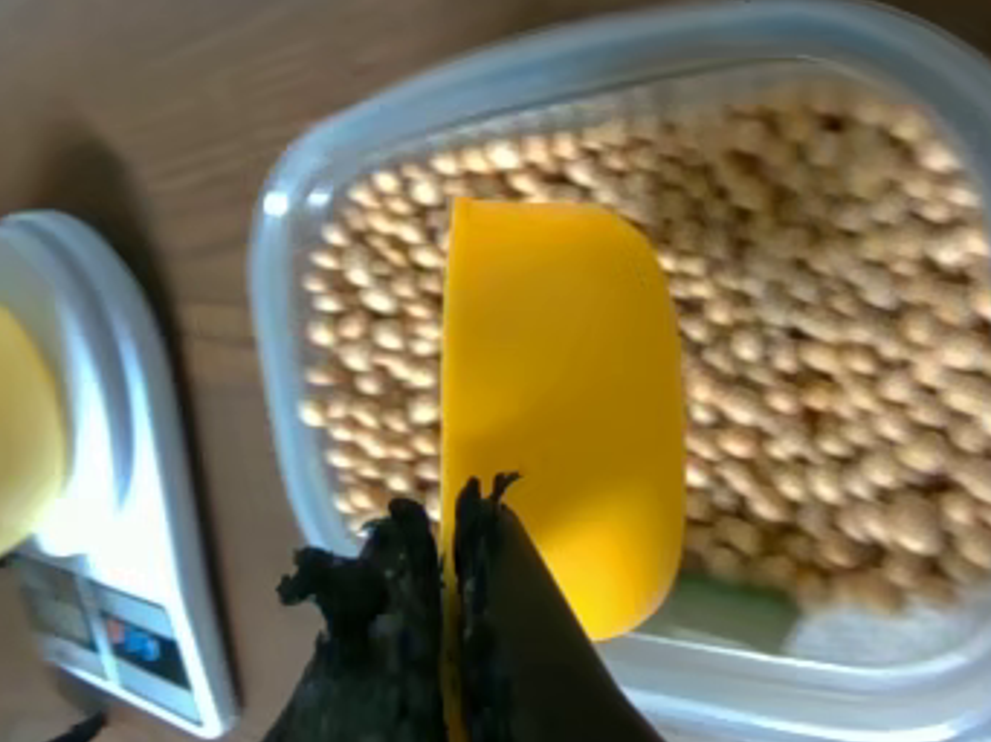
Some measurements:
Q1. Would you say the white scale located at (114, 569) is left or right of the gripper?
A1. left

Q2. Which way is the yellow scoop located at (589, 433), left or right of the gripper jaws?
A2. right

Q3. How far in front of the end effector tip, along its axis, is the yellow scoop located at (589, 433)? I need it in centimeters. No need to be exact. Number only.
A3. 2

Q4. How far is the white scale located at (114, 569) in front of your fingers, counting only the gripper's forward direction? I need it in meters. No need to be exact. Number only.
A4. 0.23

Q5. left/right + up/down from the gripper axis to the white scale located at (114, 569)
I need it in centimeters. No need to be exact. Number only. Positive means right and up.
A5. [-13, -22]

